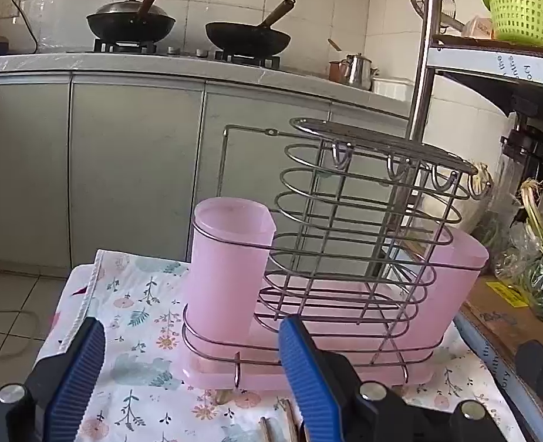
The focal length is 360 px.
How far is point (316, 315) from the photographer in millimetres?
384

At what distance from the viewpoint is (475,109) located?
96.8 centimetres

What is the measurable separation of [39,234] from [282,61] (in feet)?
4.137

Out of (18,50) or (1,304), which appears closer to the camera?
(1,304)

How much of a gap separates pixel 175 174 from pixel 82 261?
455 millimetres

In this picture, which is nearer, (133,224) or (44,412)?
(44,412)

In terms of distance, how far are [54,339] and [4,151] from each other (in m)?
0.921

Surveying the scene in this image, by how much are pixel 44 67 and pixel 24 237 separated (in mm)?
585

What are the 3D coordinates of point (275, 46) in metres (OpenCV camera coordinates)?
(0.037, -0.628, 1.206)

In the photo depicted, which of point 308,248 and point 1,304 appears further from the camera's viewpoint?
point 308,248

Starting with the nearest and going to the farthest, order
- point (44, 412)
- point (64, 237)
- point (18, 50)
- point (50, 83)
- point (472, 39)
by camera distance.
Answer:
1. point (44, 412)
2. point (472, 39)
3. point (50, 83)
4. point (64, 237)
5. point (18, 50)

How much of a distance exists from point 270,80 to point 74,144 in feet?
2.039

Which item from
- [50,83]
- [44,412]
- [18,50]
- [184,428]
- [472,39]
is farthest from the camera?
[18,50]

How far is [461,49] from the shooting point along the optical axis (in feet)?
1.744

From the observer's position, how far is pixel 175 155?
3.454ft

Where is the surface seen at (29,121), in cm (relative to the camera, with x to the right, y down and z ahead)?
(-71.6, -31.3, 88.5)

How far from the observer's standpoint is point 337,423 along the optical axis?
72 millimetres

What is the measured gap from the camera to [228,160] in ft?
3.610

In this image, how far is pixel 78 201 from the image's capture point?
1.028m

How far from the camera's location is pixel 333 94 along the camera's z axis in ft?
3.582

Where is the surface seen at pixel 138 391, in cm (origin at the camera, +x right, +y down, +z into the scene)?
(-11.4, 15.5, 28.3)

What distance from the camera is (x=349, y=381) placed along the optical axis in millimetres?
86

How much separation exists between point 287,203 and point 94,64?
0.747 metres
